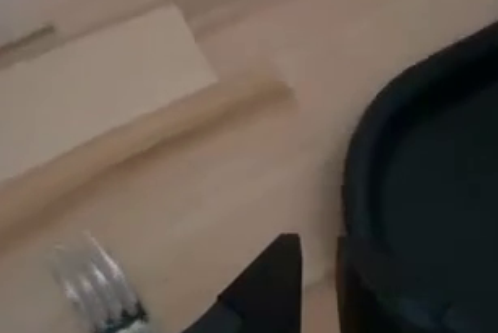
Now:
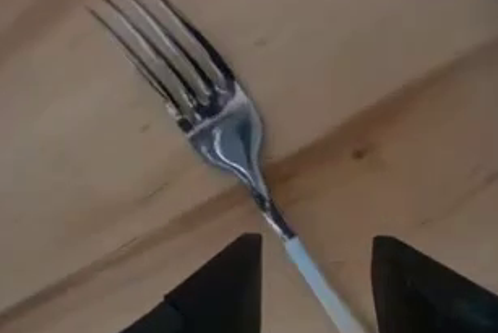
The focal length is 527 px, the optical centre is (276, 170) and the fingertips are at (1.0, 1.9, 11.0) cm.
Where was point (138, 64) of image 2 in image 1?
[71, 293]
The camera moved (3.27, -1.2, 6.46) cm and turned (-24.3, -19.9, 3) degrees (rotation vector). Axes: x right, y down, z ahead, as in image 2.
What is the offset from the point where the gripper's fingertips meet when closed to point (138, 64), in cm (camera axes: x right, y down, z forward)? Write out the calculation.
In image 1: (71, 293)
Lens distortion: small
With the camera's turn undone = (71, 293) rotated by (24.3, 19.9, -3) degrees = (267, 68)
Parallax in x = 267 - 138 = 129 px
Pixels from centre = 267 - 276 = -9 px
Depth = (focal length * move right - pixels from centre * move ahead) / parallax = (527 * 3.27 - (-9) * 6.46) / 129 = (1723.29 - (-58.14)) / 129 = 1781.43 / 129 = 13.8 cm
Right of the camera = (x - centre x) * depth / focal length = (138 - 276) * 13.8 / 527 = -3.6 cm
Down from the camera = (y - centre y) * depth / focal length = (64 - 170) * 13.8 / 527 = -2.8 cm
Offset = (right, down, depth) - fingertips = (-3.6, -2.8, 13.8) - (1.0, 1.9, 11.0) = (-4.6, -4.7, 2.8) cm
Is that point where the fingertips would close? no
